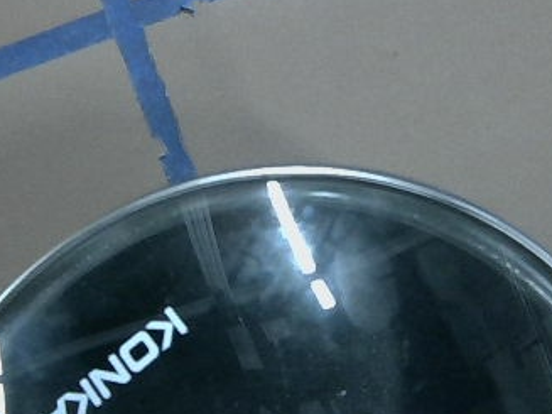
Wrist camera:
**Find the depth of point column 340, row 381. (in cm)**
about 21.8 cm

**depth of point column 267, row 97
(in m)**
about 0.265 m

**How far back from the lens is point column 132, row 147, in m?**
about 0.264 m

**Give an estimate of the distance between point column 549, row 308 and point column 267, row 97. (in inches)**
about 4.4 in

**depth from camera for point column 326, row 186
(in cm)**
about 20.3 cm

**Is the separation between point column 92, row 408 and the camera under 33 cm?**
yes

